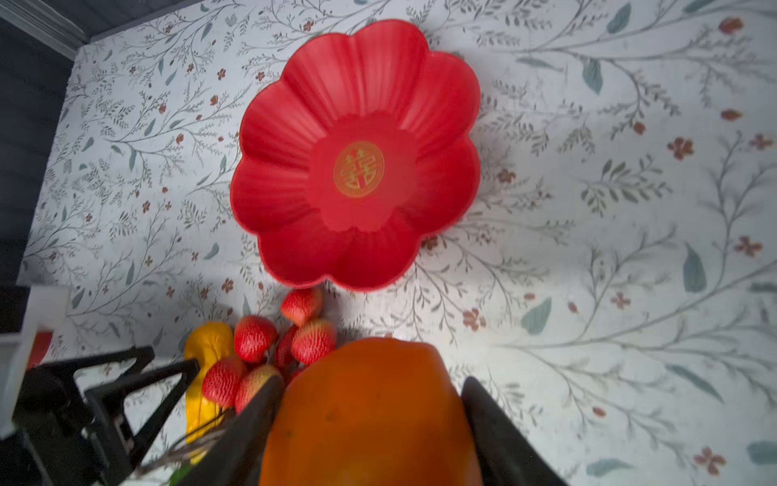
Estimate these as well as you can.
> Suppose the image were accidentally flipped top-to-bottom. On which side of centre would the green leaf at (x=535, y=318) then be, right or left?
right
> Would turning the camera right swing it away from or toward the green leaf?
toward
